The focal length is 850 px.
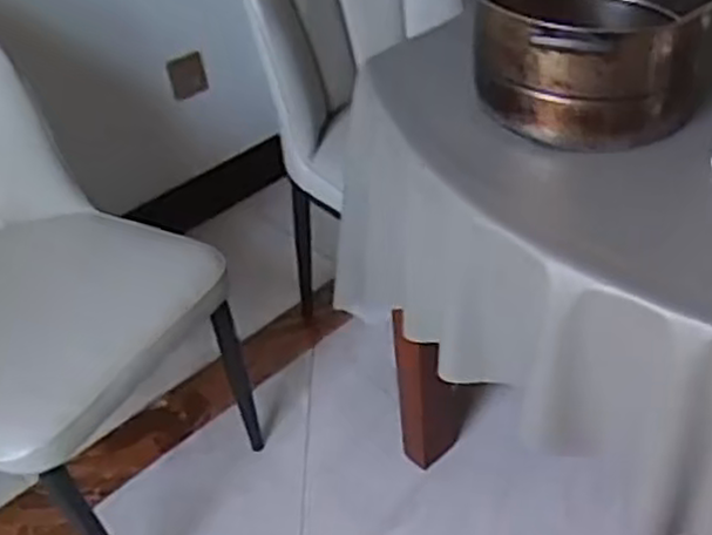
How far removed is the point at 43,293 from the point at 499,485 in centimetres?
82.4

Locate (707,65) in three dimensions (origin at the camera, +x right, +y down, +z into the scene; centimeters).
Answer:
(38.3, -22.1, 90.0)

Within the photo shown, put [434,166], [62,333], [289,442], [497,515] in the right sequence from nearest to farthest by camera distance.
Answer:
[434,166] < [62,333] < [497,515] < [289,442]

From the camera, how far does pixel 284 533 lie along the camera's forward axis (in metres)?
1.479

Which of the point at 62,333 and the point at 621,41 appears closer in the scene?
the point at 621,41

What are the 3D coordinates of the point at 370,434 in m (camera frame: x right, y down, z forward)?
(0.028, 0.324, 1.629)

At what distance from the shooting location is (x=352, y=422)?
1652 mm

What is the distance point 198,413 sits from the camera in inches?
68.36

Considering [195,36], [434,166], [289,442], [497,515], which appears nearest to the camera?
[434,166]

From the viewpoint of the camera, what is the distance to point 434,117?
987mm

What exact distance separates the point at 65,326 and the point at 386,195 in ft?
2.007

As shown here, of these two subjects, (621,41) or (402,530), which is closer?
(621,41)

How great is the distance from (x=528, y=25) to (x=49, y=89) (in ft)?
4.621

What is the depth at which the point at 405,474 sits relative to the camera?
61.06 inches

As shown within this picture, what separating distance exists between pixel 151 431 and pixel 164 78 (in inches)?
31.50

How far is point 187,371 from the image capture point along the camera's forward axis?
1.704 m

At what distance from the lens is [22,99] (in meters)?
1.382

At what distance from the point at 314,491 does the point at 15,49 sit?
110.5 cm

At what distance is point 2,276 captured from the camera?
4.560 ft

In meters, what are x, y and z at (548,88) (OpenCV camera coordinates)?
(0.207, -0.190, 0.906)

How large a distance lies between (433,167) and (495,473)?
0.792 metres

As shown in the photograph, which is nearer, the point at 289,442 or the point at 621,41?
the point at 621,41

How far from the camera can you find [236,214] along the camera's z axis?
6.766ft
